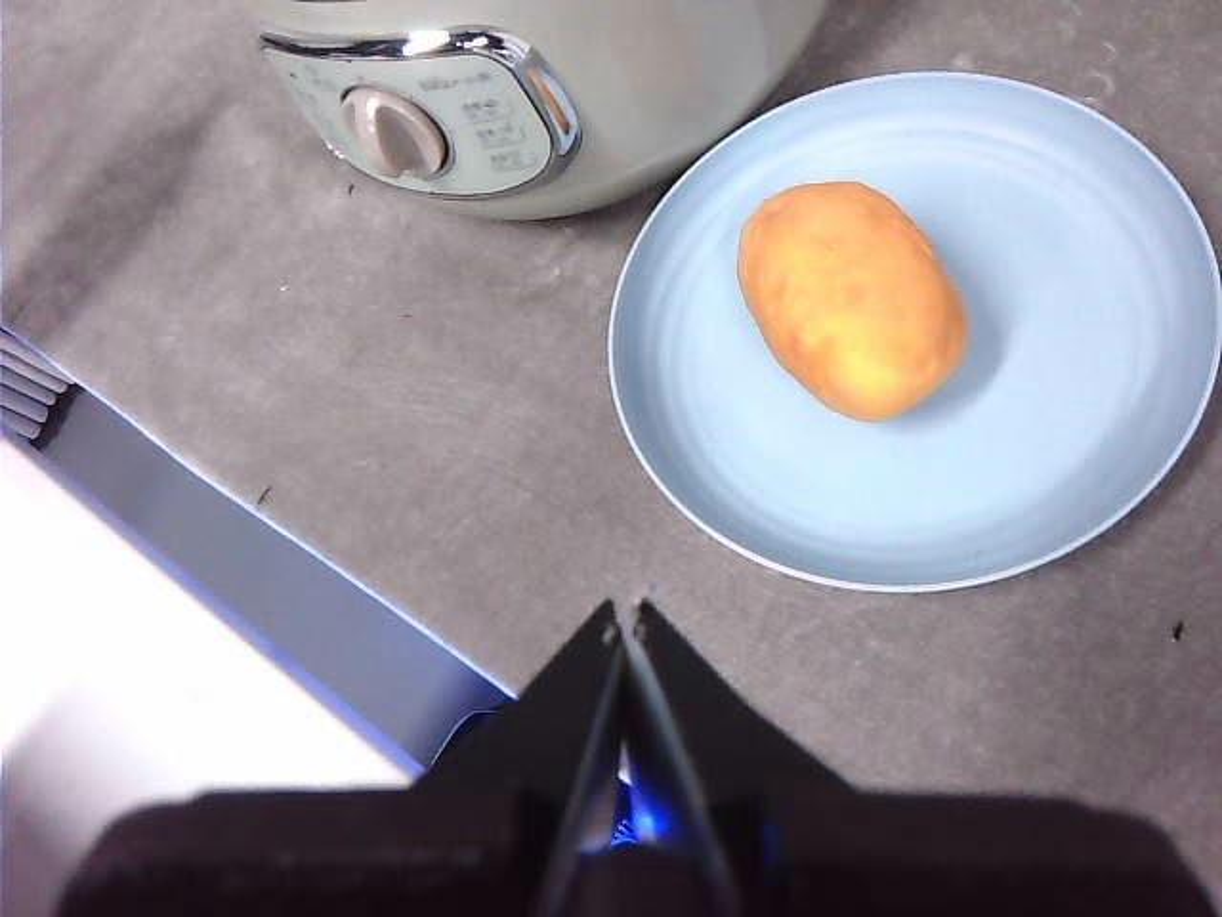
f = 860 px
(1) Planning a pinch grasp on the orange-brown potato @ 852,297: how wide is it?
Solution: 5.8 cm
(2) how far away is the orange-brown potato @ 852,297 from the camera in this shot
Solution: 26.6 cm
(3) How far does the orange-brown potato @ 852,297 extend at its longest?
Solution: 8.4 cm
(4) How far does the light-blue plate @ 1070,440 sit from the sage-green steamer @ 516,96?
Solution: 21.7 cm
